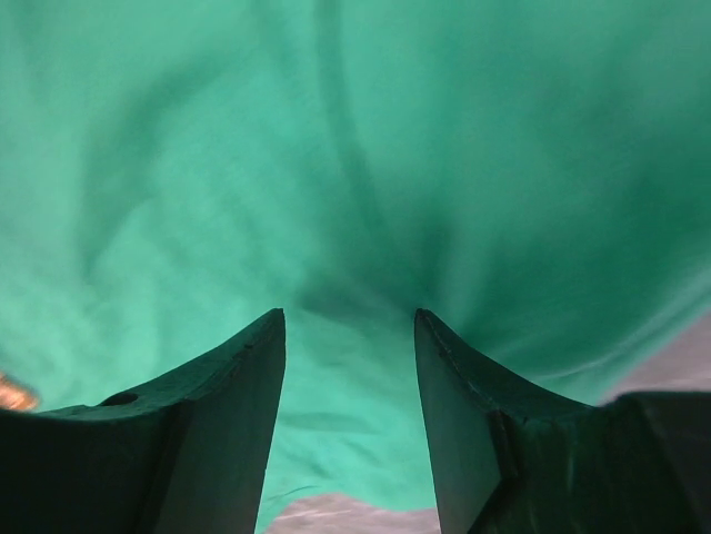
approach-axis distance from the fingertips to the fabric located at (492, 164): 1.5 cm.
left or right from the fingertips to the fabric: Right.
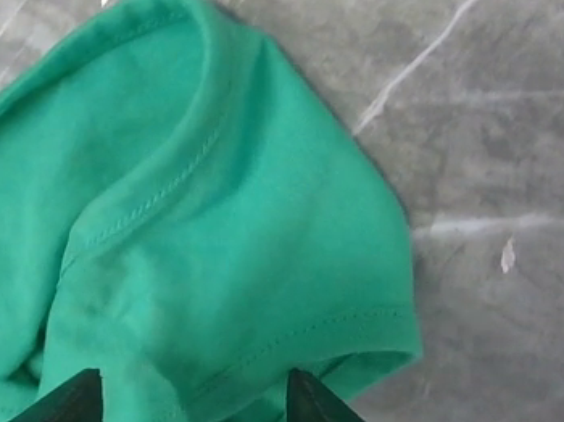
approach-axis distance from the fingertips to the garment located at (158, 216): 3.1 cm.
